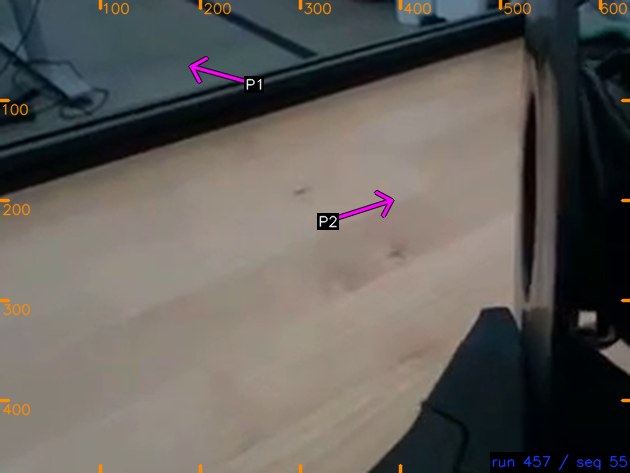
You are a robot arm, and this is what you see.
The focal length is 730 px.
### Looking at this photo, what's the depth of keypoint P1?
~267.5 centimetres.

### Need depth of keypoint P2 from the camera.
~35.4 centimetres.

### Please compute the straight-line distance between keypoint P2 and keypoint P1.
~243.5 centimetres.

